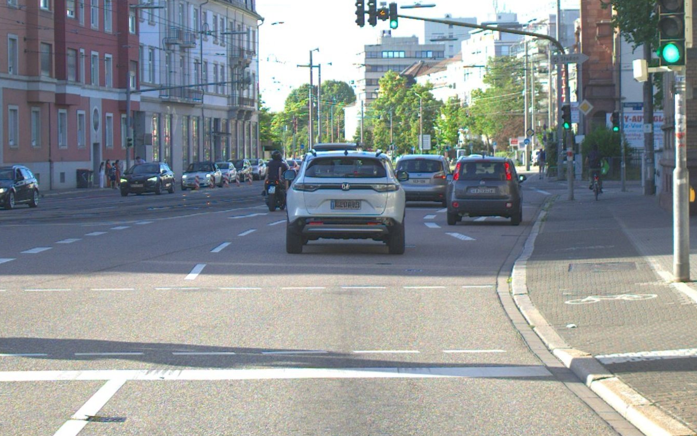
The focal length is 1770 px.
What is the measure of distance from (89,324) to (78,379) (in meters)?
3.66

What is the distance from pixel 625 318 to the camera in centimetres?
1587

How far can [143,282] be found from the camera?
64.9 ft

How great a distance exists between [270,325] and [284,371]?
3226 millimetres

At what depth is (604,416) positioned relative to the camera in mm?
10503

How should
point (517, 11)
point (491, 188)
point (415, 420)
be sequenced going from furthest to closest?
point (517, 11) > point (491, 188) > point (415, 420)

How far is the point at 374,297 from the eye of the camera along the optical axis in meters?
18.4

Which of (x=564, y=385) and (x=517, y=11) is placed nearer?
(x=564, y=385)

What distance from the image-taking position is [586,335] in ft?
48.9

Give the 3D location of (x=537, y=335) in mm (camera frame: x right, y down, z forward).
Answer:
(1595, 983, 15056)

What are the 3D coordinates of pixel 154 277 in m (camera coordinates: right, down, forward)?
(-2.26, 0.69, 20.66)

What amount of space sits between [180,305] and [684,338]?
5.26m

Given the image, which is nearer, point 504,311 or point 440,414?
point 440,414

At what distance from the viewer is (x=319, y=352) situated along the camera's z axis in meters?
13.4

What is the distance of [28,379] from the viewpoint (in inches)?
458

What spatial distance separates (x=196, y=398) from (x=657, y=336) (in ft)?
16.1

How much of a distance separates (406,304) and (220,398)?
6.76m

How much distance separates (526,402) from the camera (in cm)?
1101

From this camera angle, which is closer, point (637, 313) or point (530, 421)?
point (530, 421)

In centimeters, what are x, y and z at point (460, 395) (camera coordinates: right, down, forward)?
(71, 112, 1133)

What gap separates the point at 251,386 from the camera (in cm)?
1143

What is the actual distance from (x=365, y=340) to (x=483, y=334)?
120cm

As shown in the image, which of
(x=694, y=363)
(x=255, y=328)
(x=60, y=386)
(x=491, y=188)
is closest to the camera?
(x=60, y=386)
